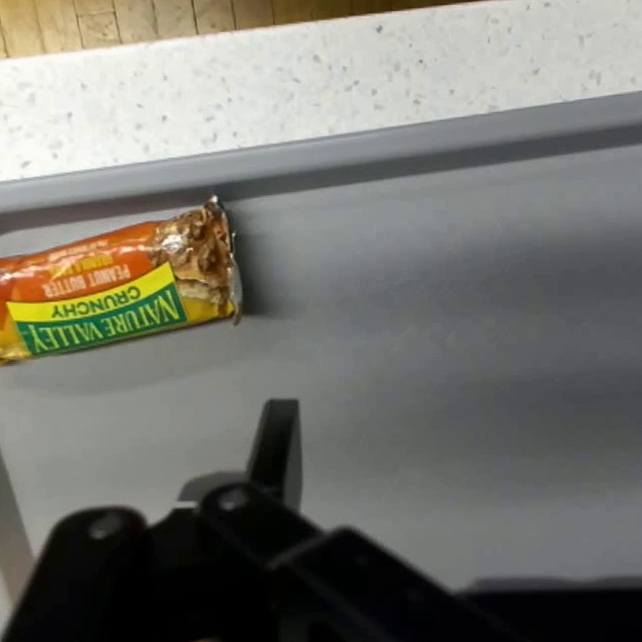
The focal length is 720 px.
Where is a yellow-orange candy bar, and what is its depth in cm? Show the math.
Pixel: (138, 280)
Endpoints: (75, 243), (100, 345)
Span in the image = sqrt((100 - 75)^2 + (345 - 243)^2) = 105 px
Actual span: about 4.1 cm
Distance = focal length * actual span / span in the image = 720 * 4.1 / 105 = 28.1 cm
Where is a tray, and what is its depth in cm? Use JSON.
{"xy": [530, 268], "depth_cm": 30.3}
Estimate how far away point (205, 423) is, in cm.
32.5
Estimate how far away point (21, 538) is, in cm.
34.2
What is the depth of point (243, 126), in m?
0.29
